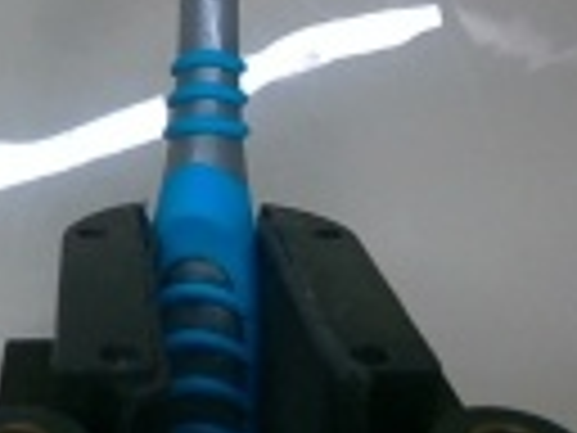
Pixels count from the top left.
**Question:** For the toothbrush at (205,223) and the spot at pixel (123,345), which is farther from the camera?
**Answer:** the toothbrush at (205,223)

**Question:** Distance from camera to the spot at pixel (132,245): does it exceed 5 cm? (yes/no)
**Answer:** yes

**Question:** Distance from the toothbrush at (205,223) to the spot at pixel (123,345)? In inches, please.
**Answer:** 0.9 in

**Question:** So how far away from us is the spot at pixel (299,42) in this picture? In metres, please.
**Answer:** 0.144 m

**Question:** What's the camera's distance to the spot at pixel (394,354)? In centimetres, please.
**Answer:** 7.9 cm

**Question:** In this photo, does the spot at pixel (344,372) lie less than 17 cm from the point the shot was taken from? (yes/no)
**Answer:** yes

